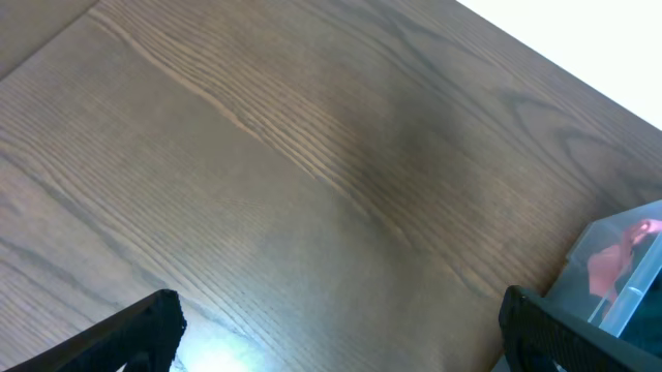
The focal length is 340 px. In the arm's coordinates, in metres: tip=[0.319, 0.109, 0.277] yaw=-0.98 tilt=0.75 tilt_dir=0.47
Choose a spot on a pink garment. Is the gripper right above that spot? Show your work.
Pink garment: pixel (610, 262)
Spot straight below the gripper: (301, 289)
Offset right in the image: about 0.290 m
Offset up in the image: about 0.027 m
Image right, in the arm's axes = (cos(yaw), sin(yaw)) = (cos(-0.98), sin(-0.98)) = (0.557, -0.830)
Image up, in the arm's axes = (-sin(yaw), cos(yaw)) = (0.830, 0.557)
Move = offset right * image right + offset up * image up = 0.290 * (0.557, -0.830) + 0.027 * (0.830, 0.557) = (0.184, -0.226) m
Goal = tip + move = (0.319, 0.109) + (0.184, -0.226) = (0.503, -0.117) m
Distance to move = sqrt(0.184^2 + (-0.226)^2) = 0.291 m
Lined up (within 0.02 m)? 0.291 >= 0.02, so no
